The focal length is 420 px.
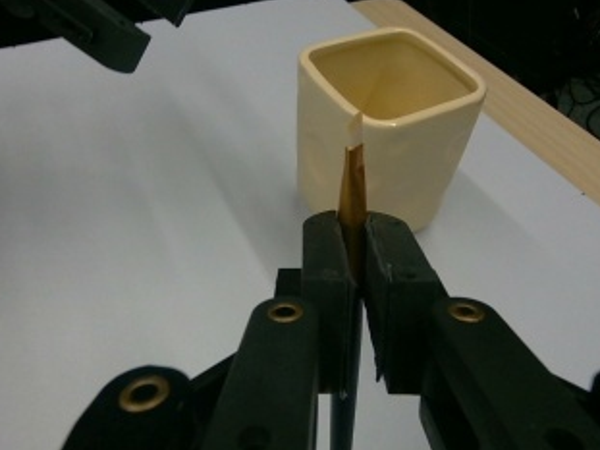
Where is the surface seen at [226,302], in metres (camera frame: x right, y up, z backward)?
(-0.044, -0.047, -0.256)

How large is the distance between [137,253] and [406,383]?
9.32 inches

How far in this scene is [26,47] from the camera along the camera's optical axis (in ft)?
1.402

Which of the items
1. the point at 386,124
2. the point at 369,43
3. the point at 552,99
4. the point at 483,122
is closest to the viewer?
the point at 386,124

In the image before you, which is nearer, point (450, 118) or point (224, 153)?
point (450, 118)

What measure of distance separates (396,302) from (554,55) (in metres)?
1.727

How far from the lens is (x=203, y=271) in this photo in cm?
26.9

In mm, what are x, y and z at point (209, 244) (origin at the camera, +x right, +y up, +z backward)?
(-60, -13, -283)

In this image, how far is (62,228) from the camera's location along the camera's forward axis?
0.947ft

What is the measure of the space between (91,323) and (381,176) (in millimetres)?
184

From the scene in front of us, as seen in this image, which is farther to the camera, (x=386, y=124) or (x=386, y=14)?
(x=386, y=14)

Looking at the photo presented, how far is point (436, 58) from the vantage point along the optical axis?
238mm

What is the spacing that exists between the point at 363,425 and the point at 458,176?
204 mm

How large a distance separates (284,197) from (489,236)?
148 mm

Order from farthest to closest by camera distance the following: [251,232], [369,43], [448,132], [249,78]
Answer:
[249,78], [251,232], [369,43], [448,132]

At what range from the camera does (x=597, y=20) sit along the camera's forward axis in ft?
4.762

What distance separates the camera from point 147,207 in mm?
302

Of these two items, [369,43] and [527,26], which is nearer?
[369,43]

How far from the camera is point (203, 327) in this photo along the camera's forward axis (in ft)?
0.806

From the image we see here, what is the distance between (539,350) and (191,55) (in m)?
0.399

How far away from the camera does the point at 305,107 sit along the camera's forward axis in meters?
0.231

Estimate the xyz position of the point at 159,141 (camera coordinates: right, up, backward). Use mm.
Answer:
(-115, 68, -346)

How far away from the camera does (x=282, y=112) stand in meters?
0.373
